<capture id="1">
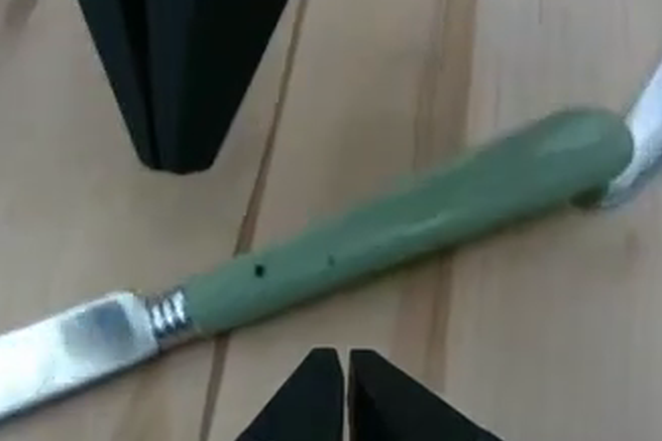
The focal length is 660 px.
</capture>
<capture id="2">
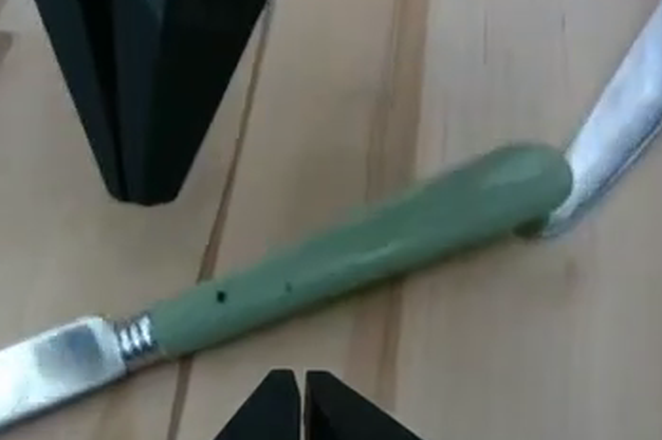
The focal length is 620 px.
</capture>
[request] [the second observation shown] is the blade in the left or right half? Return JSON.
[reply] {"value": "left"}
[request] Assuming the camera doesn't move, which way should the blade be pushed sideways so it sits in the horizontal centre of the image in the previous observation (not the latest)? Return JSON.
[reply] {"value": "right"}
